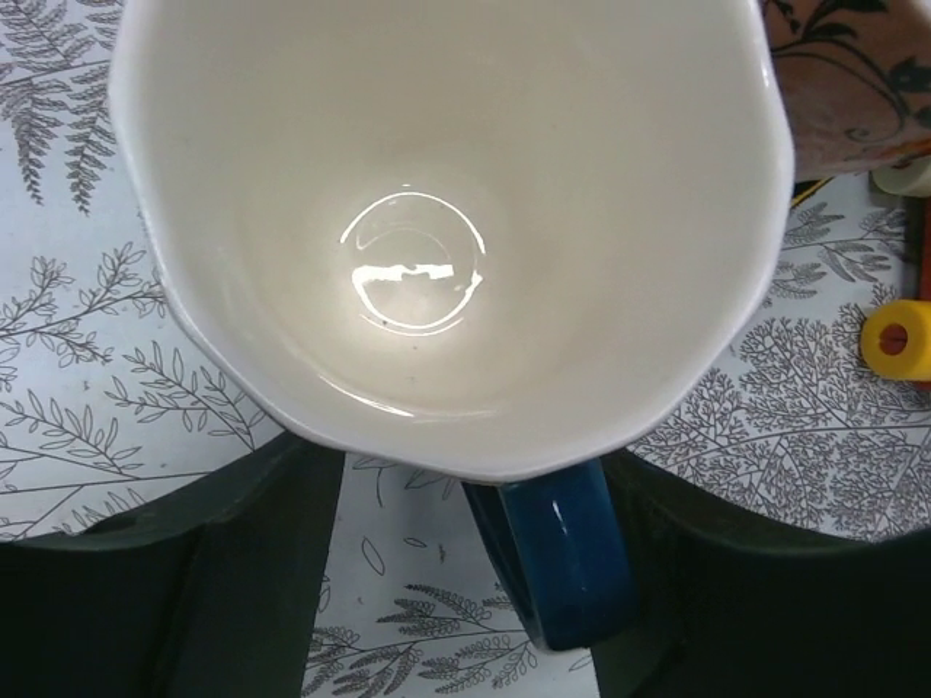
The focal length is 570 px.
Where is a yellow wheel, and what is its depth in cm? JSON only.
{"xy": [896, 330], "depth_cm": 18.8}
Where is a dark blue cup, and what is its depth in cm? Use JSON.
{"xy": [550, 531], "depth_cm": 7.9}
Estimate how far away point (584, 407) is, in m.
0.08
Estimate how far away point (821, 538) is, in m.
0.08
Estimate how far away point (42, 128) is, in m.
0.16
